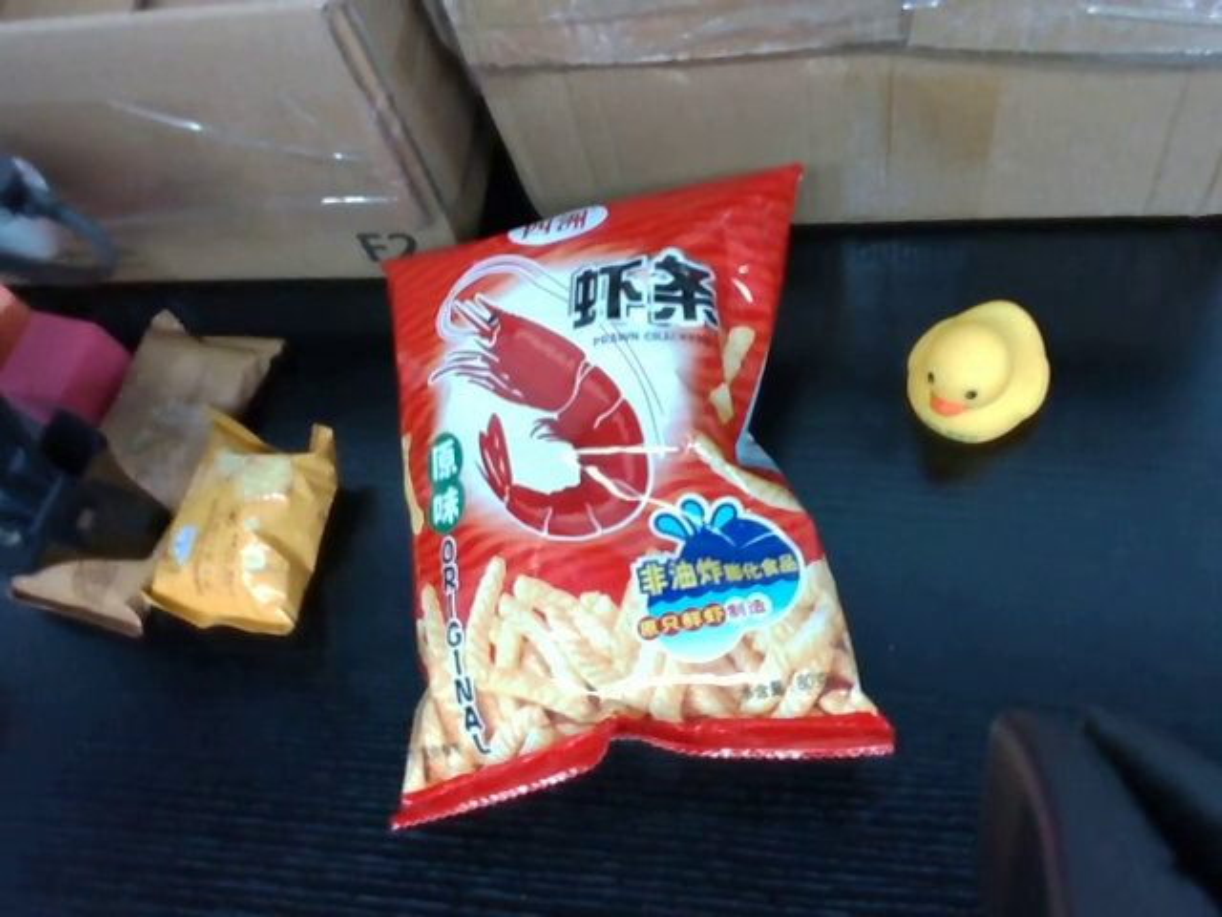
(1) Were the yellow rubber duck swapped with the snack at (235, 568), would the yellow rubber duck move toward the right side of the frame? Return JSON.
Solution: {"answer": "no"}
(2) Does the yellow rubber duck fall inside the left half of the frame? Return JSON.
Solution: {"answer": "no"}
